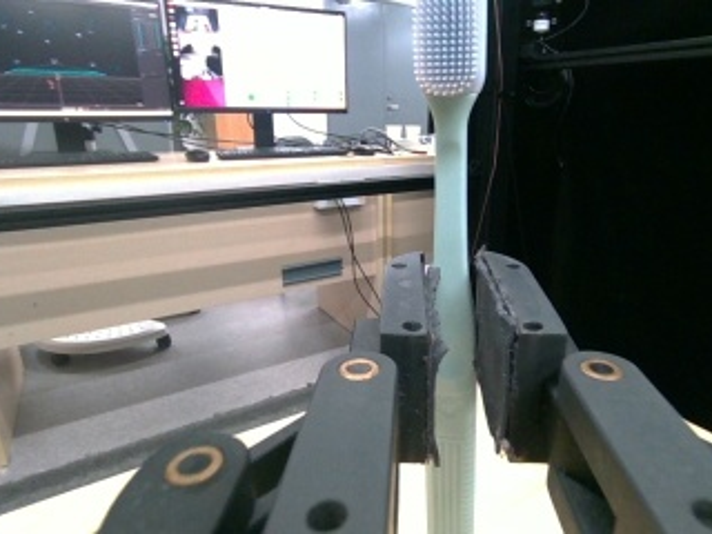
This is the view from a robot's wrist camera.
**The toothbrush handle seen at 455,334 — depth, in m?**
0.11

**The spot at 381,119 — depth, in m?**
3.53

**The bristles seen at 448,43 — depth, in m?**
0.09

**The spot at 54,96 — depth, in m?**
1.56

**The spot at 78,81 — depth, in m?**
1.58

